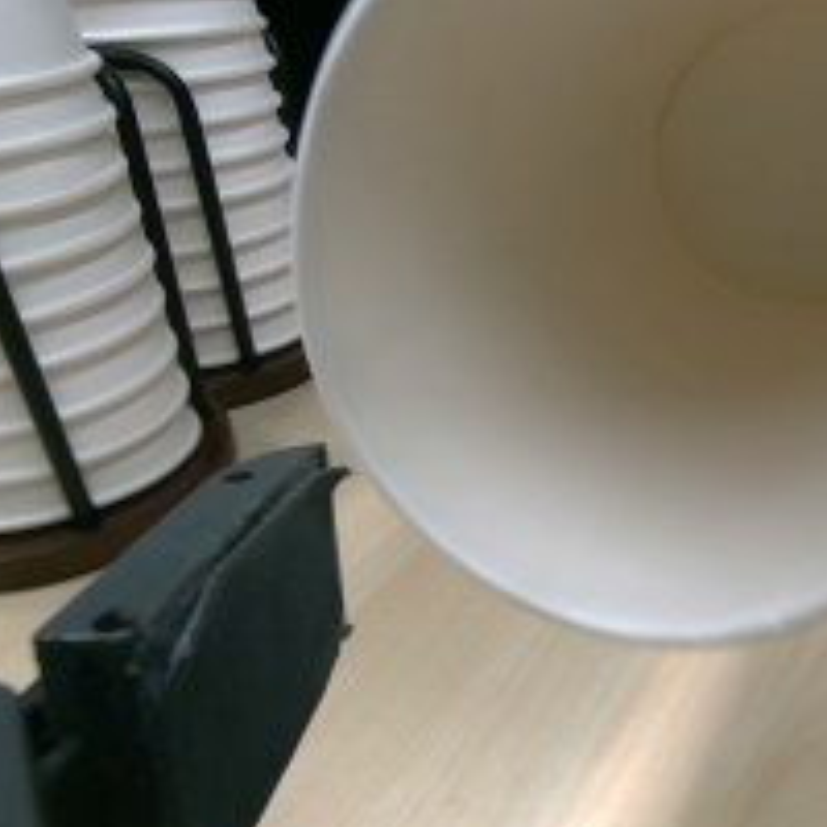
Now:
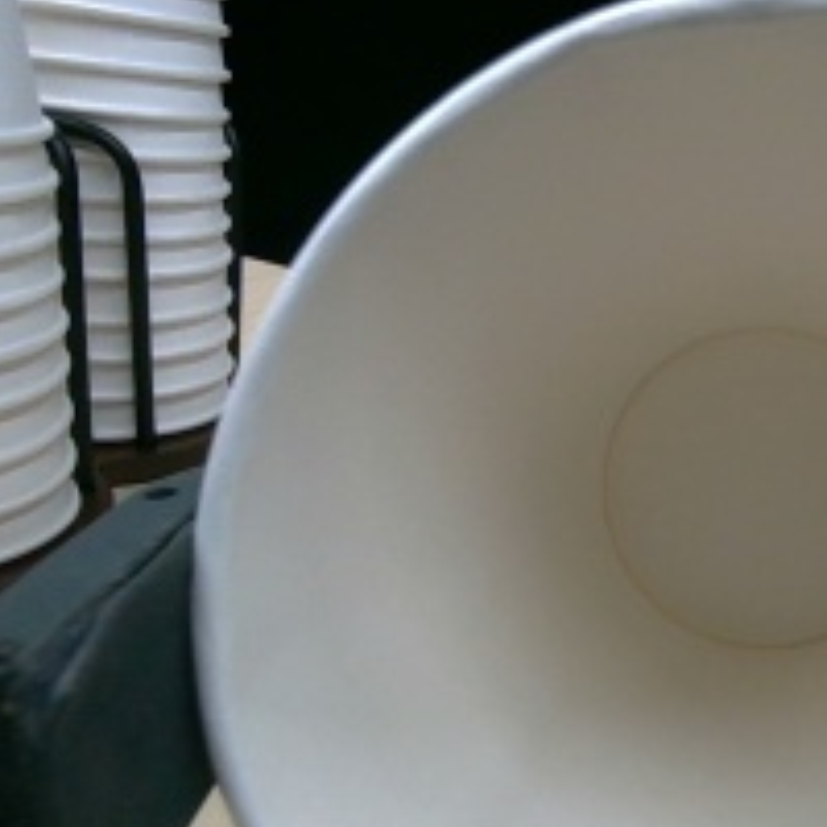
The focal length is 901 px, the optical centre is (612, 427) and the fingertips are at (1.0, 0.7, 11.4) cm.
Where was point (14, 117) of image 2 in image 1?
[60, 53]
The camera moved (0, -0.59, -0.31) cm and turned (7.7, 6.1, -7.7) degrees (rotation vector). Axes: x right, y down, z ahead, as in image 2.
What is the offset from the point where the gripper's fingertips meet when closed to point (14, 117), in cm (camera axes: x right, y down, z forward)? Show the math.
Same point in image 1: (60, 53)
Lens distortion: small, but there's too little parallax to triangulate reliably
Estimated depth: about 23.3 cm
Right of the camera: about -15.6 cm
Down from the camera: about -8.1 cm
Offset = (right, down, depth) - fingertips = (-15.6, -8.1, 23.3) - (1.0, 0.7, 11.4) = (-16.6, -8.8, 11.9) cm
Between the fingers? no
